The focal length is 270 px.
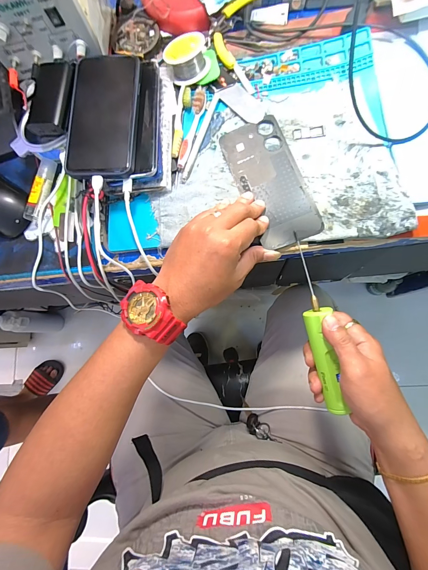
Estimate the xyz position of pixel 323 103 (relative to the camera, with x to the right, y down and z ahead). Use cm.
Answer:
(13.7, -22.8, 34.1)

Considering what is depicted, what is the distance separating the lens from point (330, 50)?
348 mm

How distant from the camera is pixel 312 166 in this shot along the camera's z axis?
33.0cm

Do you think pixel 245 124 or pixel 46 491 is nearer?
pixel 46 491

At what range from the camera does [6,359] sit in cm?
134.3

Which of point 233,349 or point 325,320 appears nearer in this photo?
point 325,320

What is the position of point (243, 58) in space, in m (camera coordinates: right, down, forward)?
(0.040, -0.309, 0.371)

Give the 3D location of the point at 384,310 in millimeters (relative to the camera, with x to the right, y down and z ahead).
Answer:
(689, 102, 1098)

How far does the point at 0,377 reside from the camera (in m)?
1.32

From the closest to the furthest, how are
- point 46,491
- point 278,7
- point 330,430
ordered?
point 46,491, point 278,7, point 330,430

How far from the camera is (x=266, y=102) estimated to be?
1.151 feet

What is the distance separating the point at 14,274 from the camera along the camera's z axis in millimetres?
370

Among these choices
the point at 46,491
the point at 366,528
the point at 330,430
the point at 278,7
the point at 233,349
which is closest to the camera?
the point at 46,491

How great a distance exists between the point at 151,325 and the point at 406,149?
346mm

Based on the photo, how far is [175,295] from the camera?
0.28 meters

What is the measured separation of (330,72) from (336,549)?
53.5cm

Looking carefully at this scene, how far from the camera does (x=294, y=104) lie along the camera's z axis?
346mm

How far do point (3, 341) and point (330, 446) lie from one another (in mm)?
1256

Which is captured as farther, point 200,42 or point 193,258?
point 200,42

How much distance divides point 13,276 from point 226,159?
32.6 centimetres

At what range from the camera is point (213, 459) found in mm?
389

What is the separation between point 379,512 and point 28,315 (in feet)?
3.78

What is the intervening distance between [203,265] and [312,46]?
33.1 cm
